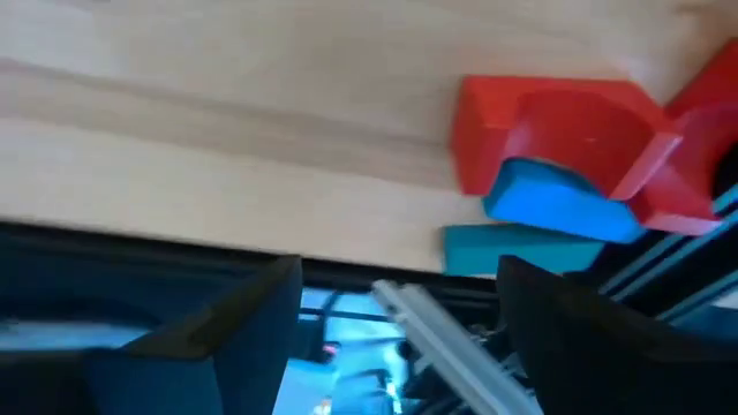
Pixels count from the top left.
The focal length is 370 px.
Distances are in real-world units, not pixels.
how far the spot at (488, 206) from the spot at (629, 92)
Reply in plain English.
From the spot at (488, 206) to the spot at (629, 92) it is 2.4 in.
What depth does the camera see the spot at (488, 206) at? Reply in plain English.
In camera coordinates, the spot at (488, 206) has a depth of 6.0 in.
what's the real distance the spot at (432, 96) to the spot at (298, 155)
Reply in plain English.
The distance from the spot at (432, 96) to the spot at (298, 155) is 2.3 in.
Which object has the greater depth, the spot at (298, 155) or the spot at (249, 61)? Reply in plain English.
Ranking the spot at (298, 155) and the spot at (249, 61) by depth, the farther comes out as the spot at (298, 155).
